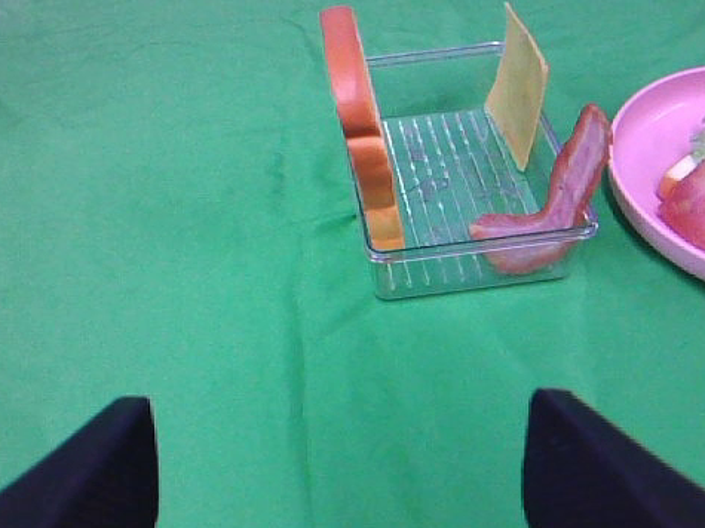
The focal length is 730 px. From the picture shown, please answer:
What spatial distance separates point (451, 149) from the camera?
0.533 m

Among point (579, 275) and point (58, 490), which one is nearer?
point (58, 490)

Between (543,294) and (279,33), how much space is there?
0.342 meters

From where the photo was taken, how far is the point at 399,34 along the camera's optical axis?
0.630 meters

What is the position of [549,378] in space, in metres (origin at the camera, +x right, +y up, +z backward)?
(0.109, -0.063, -0.409)

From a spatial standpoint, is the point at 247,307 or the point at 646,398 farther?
the point at 247,307

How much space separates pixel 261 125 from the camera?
0.558 m

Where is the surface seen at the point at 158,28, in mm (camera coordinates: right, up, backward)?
(-173, 209, -646)

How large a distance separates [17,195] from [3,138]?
6.8 centimetres

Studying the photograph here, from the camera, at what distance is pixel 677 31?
61.8 centimetres

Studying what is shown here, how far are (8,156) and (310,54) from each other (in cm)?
25.2

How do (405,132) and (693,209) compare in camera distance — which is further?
(405,132)

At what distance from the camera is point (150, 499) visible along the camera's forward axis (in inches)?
4.57

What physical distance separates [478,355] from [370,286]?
0.079 metres

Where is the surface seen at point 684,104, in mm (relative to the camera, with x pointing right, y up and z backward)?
(239, 115, -534)

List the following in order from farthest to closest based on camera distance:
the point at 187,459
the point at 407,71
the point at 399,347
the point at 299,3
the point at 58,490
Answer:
1. the point at 299,3
2. the point at 407,71
3. the point at 399,347
4. the point at 187,459
5. the point at 58,490

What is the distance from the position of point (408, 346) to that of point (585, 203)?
0.129m

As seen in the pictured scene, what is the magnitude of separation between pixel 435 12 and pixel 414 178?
214 mm

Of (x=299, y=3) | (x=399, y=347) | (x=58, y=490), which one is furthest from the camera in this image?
(x=299, y=3)

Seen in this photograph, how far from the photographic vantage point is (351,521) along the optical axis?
0.361 m

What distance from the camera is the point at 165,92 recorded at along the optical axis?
23.12 inches

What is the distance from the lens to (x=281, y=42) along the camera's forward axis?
0.629 m

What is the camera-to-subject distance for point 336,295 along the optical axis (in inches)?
17.69
